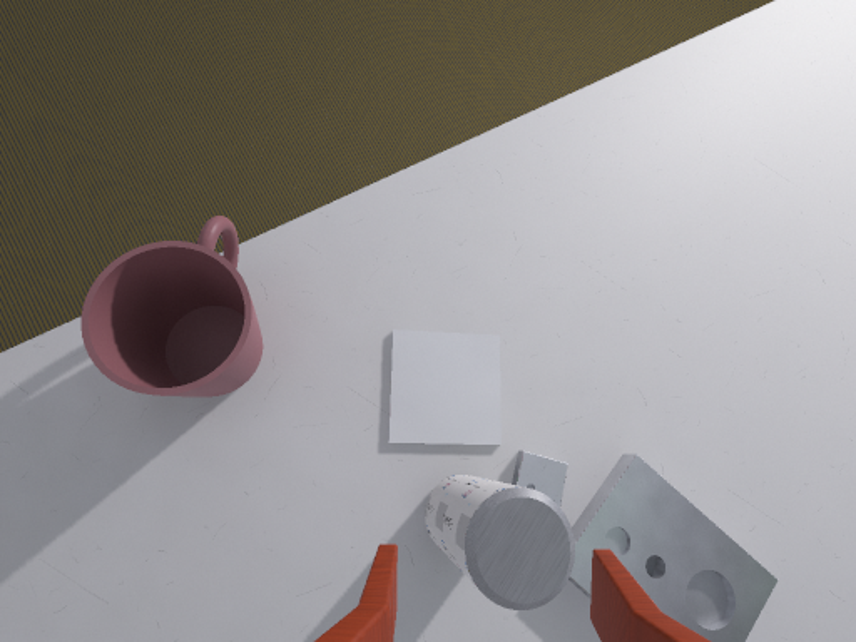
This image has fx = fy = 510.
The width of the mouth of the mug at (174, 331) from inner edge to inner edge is 7.8 cm.
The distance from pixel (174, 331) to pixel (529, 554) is 27.6 cm.
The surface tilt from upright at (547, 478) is 90 degrees.
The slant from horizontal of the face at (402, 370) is 0 degrees.
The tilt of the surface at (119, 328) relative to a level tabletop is 85 degrees.
